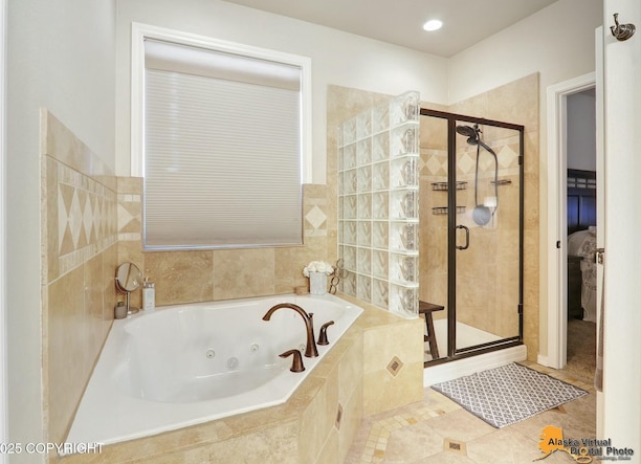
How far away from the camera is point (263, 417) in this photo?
3.60 feet

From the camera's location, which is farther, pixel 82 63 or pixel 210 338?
pixel 210 338

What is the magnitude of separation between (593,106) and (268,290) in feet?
15.6

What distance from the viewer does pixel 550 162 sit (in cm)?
270

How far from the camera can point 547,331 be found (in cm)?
274

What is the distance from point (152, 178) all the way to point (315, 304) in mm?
1448

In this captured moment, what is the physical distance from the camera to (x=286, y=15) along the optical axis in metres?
2.75

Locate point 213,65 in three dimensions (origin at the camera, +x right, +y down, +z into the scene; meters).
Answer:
(-0.79, -1.23, 2.55)

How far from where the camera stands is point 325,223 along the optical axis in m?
2.92

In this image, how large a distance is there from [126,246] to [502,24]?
3408 mm

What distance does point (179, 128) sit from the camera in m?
2.45

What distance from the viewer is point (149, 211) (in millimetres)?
2394

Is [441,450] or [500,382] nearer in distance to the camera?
[441,450]

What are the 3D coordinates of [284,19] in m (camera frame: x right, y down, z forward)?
(-0.29, -1.70, 2.77)

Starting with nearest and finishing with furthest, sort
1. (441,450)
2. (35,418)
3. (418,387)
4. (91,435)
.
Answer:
1. (35,418)
2. (91,435)
3. (441,450)
4. (418,387)

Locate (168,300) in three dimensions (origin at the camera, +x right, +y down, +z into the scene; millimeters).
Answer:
(-1058, 471, 2416)

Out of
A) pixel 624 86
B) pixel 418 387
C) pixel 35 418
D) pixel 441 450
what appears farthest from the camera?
pixel 418 387

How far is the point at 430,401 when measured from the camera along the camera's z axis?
2216 mm

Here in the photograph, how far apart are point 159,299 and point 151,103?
1.35 meters

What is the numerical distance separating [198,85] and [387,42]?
176cm

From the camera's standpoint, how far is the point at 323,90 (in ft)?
9.54

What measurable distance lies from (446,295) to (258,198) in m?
1.63

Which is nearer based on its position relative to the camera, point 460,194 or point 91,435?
point 91,435
